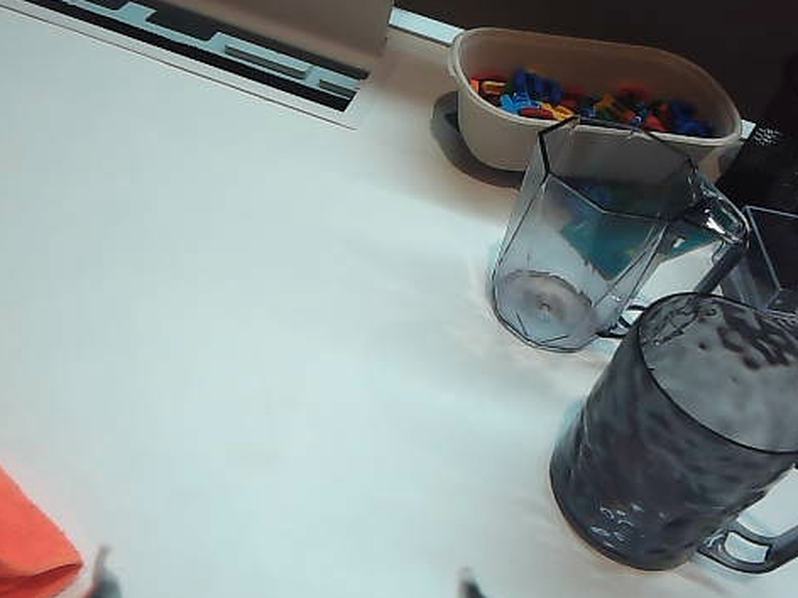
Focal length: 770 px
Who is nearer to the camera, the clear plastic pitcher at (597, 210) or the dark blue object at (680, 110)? clear plastic pitcher
